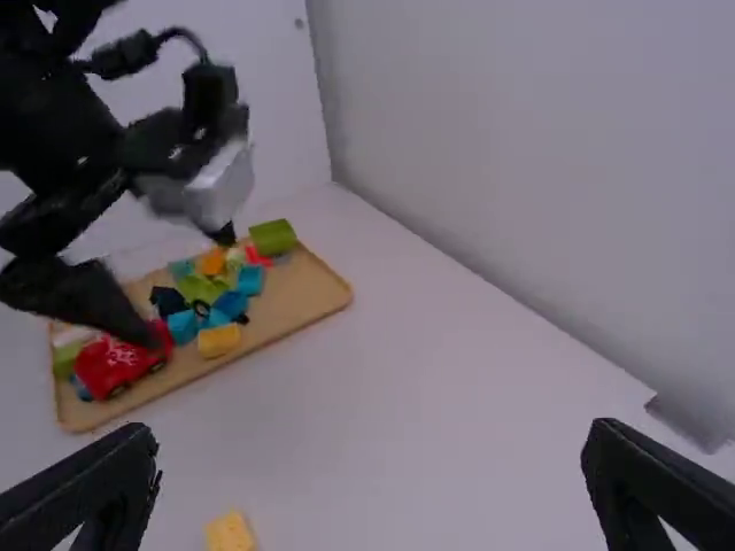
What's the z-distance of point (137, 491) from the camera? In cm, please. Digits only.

8.7

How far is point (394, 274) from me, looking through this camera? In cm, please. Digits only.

67.1

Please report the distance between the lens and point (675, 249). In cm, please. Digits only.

41.6

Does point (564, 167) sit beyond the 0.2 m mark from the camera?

Yes.

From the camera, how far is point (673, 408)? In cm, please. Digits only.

44.8

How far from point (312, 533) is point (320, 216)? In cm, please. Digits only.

57.7

